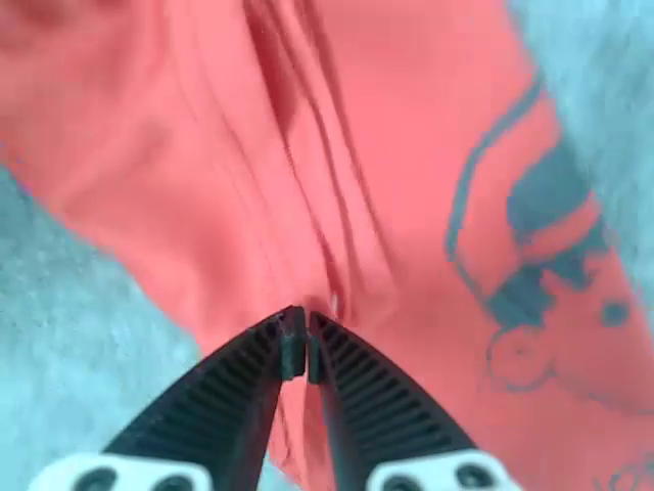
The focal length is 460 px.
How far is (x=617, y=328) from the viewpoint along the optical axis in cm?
15.8

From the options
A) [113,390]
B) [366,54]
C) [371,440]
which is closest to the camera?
[371,440]

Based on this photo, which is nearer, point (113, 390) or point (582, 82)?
point (582, 82)

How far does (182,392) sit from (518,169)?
10.8cm

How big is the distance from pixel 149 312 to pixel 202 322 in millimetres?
21

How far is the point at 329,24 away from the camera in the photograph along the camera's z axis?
120 millimetres

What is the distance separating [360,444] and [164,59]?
0.354ft

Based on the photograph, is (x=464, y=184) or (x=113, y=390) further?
(x=113, y=390)

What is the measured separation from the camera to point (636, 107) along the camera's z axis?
0.433ft

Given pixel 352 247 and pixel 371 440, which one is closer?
pixel 371 440

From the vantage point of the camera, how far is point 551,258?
14.9cm

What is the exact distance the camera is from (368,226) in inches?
5.61

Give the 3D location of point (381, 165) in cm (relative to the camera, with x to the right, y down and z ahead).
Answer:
(1.3, -2.4, 13.6)

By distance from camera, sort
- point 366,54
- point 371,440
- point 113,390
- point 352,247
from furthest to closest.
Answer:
point 113,390, point 352,247, point 366,54, point 371,440

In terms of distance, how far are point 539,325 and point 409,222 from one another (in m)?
0.059

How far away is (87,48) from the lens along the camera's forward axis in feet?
0.396

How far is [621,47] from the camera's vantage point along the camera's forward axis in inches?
4.96

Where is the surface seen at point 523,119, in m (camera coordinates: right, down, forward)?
(0.053, -0.036, 0.132)

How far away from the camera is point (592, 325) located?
6.15 inches

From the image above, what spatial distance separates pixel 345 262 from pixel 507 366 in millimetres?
70

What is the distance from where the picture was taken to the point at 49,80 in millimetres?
123

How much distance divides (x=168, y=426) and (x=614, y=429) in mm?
163

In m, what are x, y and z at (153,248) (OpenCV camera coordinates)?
(-0.056, 0.001, 0.140)
